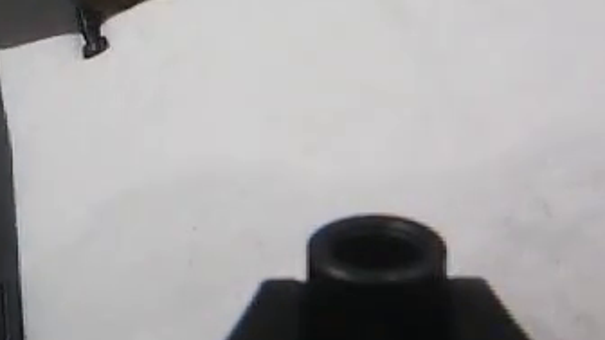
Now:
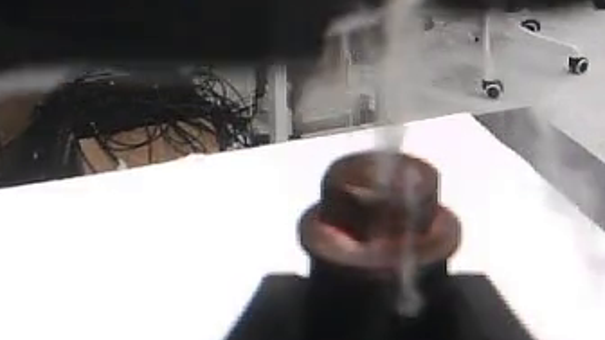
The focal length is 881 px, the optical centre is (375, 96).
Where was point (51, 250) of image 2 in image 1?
[222, 39]
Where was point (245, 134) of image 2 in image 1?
out of view
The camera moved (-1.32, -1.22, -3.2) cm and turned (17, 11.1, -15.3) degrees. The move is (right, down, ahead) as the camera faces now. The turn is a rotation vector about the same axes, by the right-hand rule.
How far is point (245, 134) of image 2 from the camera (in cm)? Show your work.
In image 1: out of view, so can't triangulate
Depth ≈ 221.6 cm
